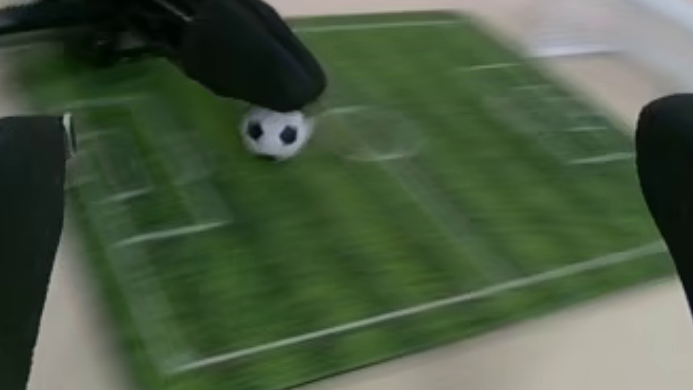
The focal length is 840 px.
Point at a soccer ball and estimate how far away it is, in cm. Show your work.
Location: (276, 134)
Endpoints: (243, 131), (308, 139)
Size in pixels = √((308 - 243)² + (139 - 131)²) = 65 px
True size ≈ 2.2 cm
Distance from the camera = focal length × true size / size in pixels = 840 × 2.2 / 65 = 28.4 cm
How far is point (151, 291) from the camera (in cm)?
21.5
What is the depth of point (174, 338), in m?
0.203
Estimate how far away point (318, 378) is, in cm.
20.0
